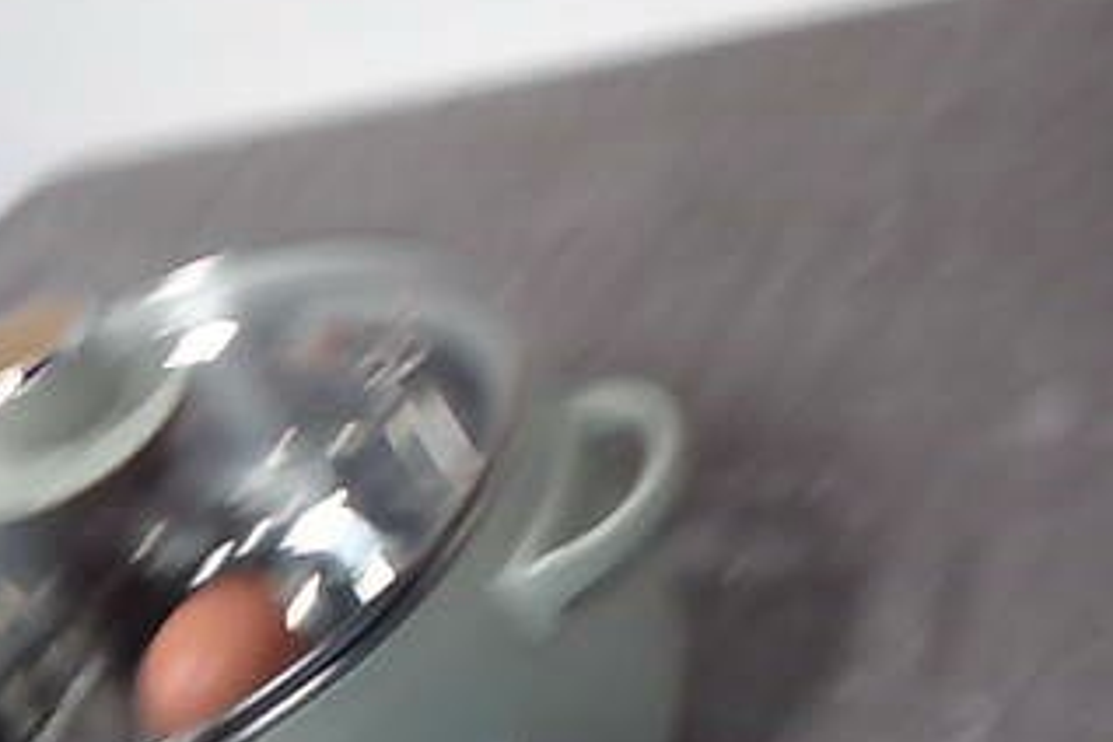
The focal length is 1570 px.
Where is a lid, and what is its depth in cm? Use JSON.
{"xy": [183, 491], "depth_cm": 53.3}
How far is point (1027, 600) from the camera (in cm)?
46.9
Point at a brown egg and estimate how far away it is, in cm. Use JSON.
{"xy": [222, 642], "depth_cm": 47.3}
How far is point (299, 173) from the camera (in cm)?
93.3
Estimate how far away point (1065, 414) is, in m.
0.519
